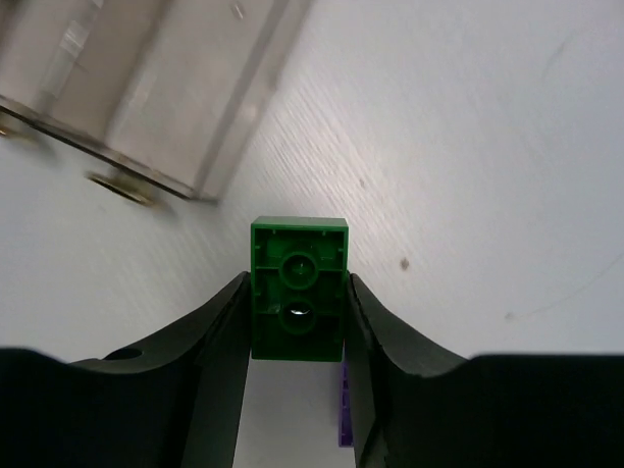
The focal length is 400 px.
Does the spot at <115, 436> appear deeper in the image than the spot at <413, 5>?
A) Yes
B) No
B
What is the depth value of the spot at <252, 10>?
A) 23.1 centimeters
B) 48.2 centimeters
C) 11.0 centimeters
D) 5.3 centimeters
A
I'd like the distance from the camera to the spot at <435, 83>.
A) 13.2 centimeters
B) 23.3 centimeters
B
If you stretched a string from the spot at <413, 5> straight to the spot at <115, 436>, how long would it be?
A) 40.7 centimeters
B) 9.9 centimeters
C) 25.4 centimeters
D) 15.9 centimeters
C
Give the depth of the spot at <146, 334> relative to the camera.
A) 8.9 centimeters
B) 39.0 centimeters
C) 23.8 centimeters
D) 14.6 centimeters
C
